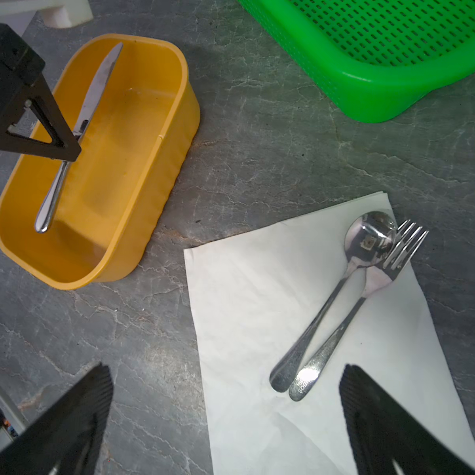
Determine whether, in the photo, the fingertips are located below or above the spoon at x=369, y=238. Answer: below
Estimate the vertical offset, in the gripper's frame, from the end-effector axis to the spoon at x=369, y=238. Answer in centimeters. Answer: 2.1 down
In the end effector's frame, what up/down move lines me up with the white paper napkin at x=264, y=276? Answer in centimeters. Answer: 6.2 down
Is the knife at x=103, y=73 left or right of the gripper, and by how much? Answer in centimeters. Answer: 12.2 left
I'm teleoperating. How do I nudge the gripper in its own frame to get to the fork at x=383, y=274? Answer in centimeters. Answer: 13.3 right, then 4.4 down, then 11.8 forward
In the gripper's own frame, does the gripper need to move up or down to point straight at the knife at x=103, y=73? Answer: up
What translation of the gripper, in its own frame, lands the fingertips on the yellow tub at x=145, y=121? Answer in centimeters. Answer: 9.4 left, then 4.9 up, then 29.3 forward
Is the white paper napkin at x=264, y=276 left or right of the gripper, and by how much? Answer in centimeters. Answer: 4.0 right
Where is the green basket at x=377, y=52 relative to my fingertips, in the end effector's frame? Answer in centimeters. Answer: 15.4 right, then 11.4 up, then 24.5 forward
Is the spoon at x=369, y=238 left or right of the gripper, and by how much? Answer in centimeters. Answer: 12.5 right
